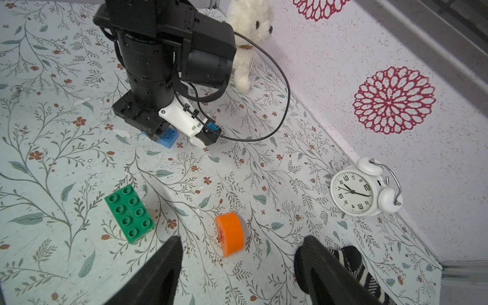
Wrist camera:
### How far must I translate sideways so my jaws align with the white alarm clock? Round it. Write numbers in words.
twenty-seven centimetres right

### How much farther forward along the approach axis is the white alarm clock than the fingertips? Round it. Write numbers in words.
twenty-five centimetres

